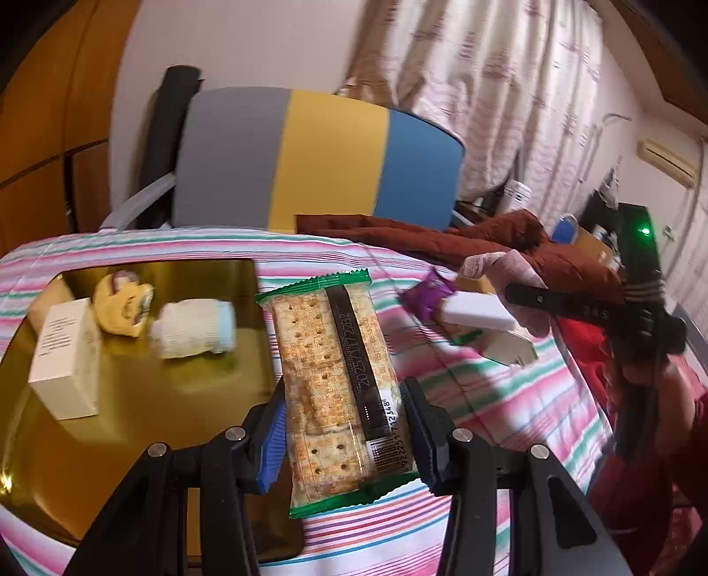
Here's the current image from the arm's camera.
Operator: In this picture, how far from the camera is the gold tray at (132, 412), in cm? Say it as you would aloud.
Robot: sixteen centimetres
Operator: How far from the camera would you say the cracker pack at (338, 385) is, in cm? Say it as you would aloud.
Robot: ten centimetres
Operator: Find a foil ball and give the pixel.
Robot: no foil ball visible
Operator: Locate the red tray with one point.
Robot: not visible
